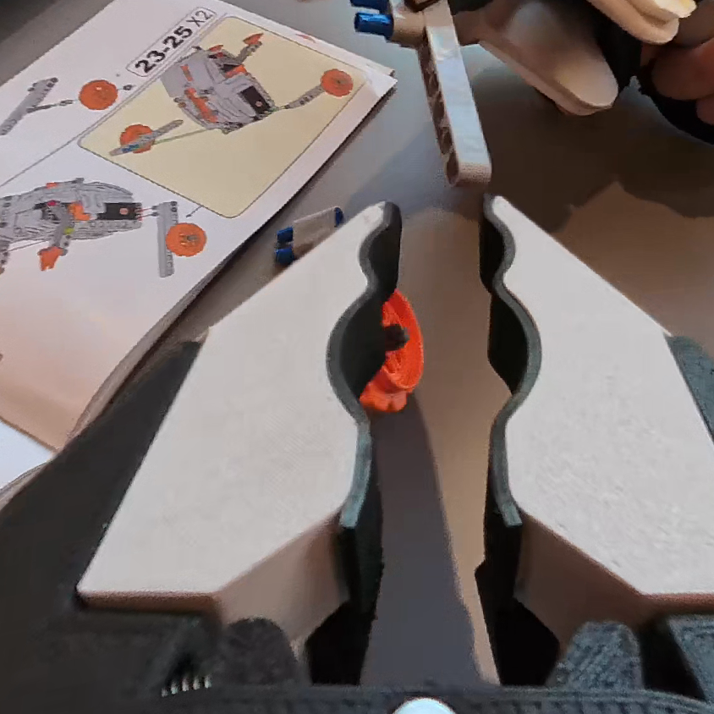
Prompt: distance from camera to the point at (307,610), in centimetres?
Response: about 7.7 centimetres

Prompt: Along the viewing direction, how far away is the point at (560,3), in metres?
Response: about 0.198 metres

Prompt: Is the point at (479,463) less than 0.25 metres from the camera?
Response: yes

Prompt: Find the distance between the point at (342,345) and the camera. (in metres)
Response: about 0.097 metres

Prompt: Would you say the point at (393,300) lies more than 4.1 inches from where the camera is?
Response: yes

